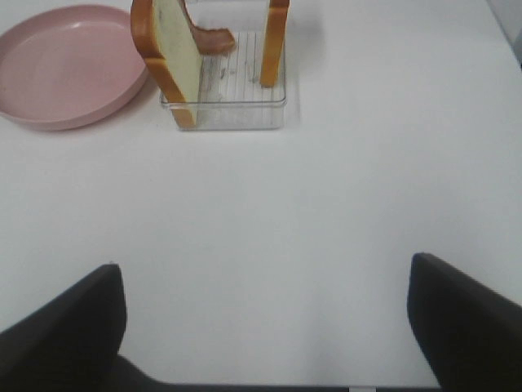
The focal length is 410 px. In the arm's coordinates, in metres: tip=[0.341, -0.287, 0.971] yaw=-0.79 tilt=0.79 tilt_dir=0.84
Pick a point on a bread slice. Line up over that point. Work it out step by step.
Bread slice: pixel (274, 57)
Where the gripper would land: (270, 339)
Error right in the image ≈ 0.007 m
Error up in the image ≈ 0.289 m
Image right, in the arm's axes = (cos(yaw), sin(yaw)) = (cos(-0.79), sin(-0.79)) = (0.704, -0.710)
Image up, in the arm's axes = (-sin(yaw), cos(yaw)) = (0.710, 0.704)
Move = error right · image right + error up · image up = 0.007 · (0.704, -0.710) + 0.289 · (0.710, 0.704) = (0.210, 0.198) m
New position = tip + move = (0.341, -0.287) + (0.210, 0.198) = (0.551, -0.089) m
Distance to move = √(0.210² + 0.198²) = 0.289 m
Lined up before moving (within 0.02 m)? 0.289 ≥ 0.02, so no
